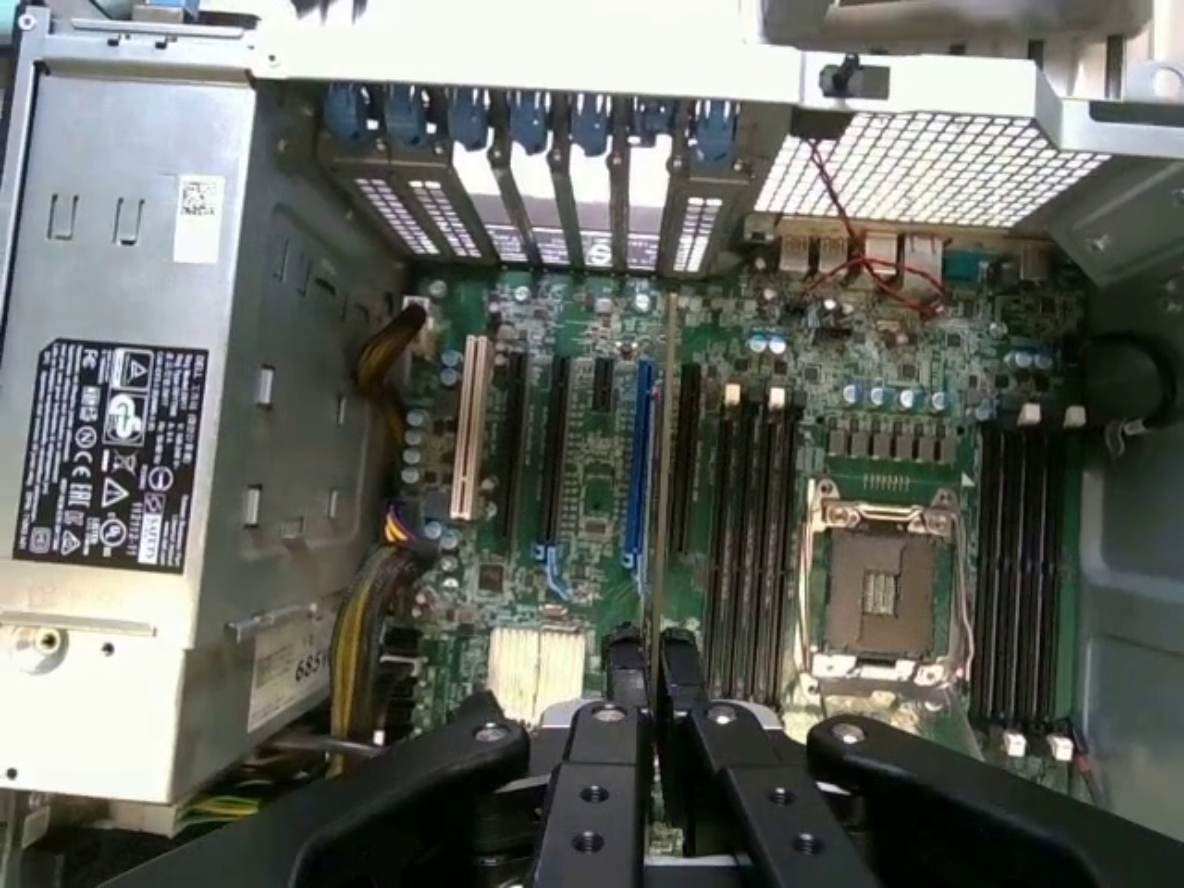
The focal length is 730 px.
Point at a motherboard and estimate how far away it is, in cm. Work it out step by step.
Location: (796, 467)
Endpoints: (397, 495), (1075, 515)
Span in pixels = sqrt((1075 - 397)^2 + (515 - 495)^2) = 678 px
Physical span: about 32.0 cm
Distance = focal length * physical span / span in pixels = 730 * 32.0 / 678 = 34.5 cm
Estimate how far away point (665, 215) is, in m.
0.278
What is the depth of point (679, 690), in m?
0.129
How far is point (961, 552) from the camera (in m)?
0.334
